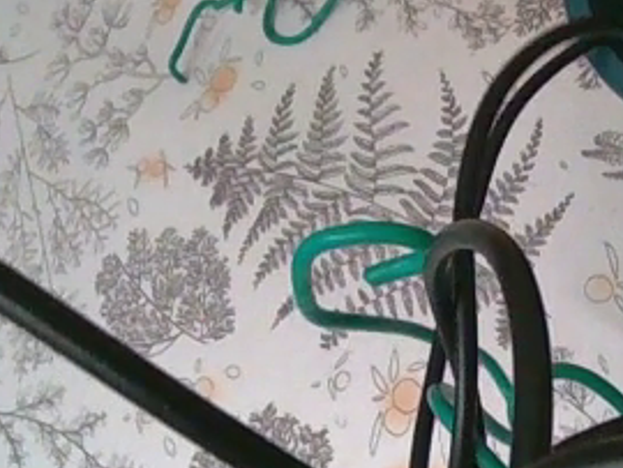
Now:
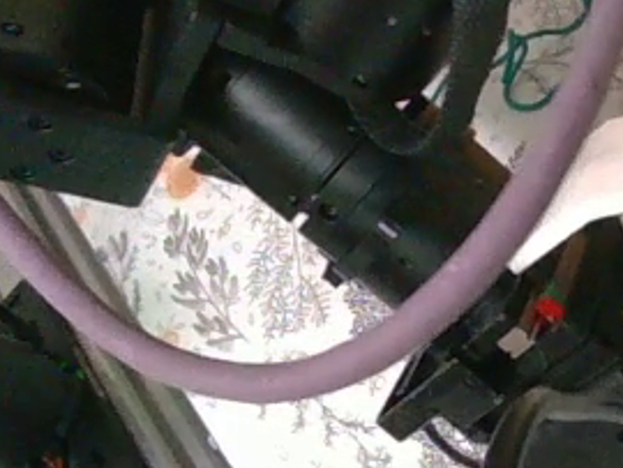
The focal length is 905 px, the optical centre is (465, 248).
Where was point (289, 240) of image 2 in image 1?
[36, 248]
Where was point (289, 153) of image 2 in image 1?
moved
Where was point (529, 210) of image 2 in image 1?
moved
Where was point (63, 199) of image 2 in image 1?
out of view
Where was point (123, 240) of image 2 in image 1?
out of view
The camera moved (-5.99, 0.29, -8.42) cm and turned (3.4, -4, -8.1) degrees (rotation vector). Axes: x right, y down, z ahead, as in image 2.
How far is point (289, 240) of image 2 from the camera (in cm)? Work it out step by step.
In image 1: (36, 248)
Lens distortion: small
With the camera's turn undone = (36, 248) rotated by (-3.4, 4, 8.1) degrees = (111, 246)
Parallax in x = 111 - 289 = -178 px
Pixels from centre = 111 - 465 = -354 px
Depth = (focal length * move right - pixels from centre * move ahead) / parallax = (905 * (-5.99) - (-354) * (-8.42)) / (-178) = (-5420.95 - 2980.68) / (-178) = -8401.63 / (-178) = 47.2 cm
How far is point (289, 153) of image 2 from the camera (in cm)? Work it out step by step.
In image 1: it moved, so can't triangulate
Estimated depth ~ 24.3 cm
